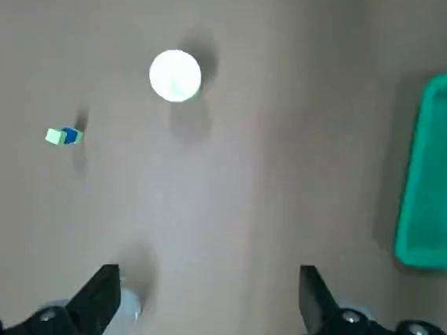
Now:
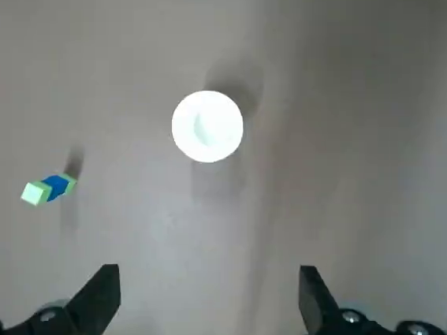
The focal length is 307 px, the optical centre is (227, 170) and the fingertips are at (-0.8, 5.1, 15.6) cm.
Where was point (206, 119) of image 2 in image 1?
[174, 70]
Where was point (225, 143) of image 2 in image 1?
[189, 87]
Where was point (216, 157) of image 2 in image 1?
[183, 97]
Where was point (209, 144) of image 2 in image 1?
[177, 88]
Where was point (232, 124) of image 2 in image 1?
[192, 72]
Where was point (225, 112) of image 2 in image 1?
[186, 64]
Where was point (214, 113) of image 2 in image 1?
[179, 65]
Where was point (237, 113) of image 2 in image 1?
[195, 64]
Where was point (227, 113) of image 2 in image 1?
[188, 64]
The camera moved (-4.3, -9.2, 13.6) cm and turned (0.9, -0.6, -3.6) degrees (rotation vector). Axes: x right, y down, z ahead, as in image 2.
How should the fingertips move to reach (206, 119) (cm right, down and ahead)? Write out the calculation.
Same point in image 1: (174, 70)
Lens distortion: small
Corrected for the turn = (174, 70) rotated by (-0.9, 0.6, 3.6) degrees = (184, 72)
Disparity in y = 72 - 119 = -47 px
Pixels from centre = 72 - 170 = -98 px
Depth = (focal length × move down - pixels from centre × move ahead) / disparity = (307 × (-9.2) - (-98) × 13.6) / (-47) = (-2824.4 - (-1332.8)) / (-47) = -1491.6 / (-47) = 31.7 cm
Right of the camera = (x - centre x) × depth / focal length = (206 - 227) × 31.7 / 307 = -2.2 cm
Down from the camera = (y - centre y) × depth / focal length = (119 - 170) × 31.7 / 307 = -5.3 cm
From the fingertips = (right, down, depth) - fingertips = (-2.2, -5.3, 31.7) - (-0.8, 5.1, 15.6) = (-1.4, -10.4, 16.1) cm
If I closed now, would that point be between the fingertips? no
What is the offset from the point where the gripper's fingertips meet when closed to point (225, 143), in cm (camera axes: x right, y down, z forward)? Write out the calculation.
Same point in image 1: (189, 87)
Lens distortion: small
Corrected for the turn = (189, 87) rotated by (-0.9, 0.6, 3.6) degrees = (198, 90)
Disparity in y = 90 - 143 = -53 px
Pixels from centre = 90 - 170 = -80 px
Depth = (focal length × move down - pixels from centre × move ahead) / disparity = (307 × (-9.2) - (-80) × 13.6) / (-53) = (-2824.4 - (-1088)) / (-53) = -1736.4 / (-53) = 32.8 cm
Right of the camera = (x - centre x) × depth / focal length = (225 - 227) × 32.8 / 307 = -0.2 cm
Down from the camera = (y - centre y) × depth / focal length = (143 - 170) × 32.8 / 307 = -2.9 cm
From the fingertips = (right, down, depth) - fingertips = (-0.2, -2.9, 32.8) - (-0.8, 5.1, 15.6) = (0.6, -8.0, 17.2) cm
If I closed now, would that point be between the fingertips? no
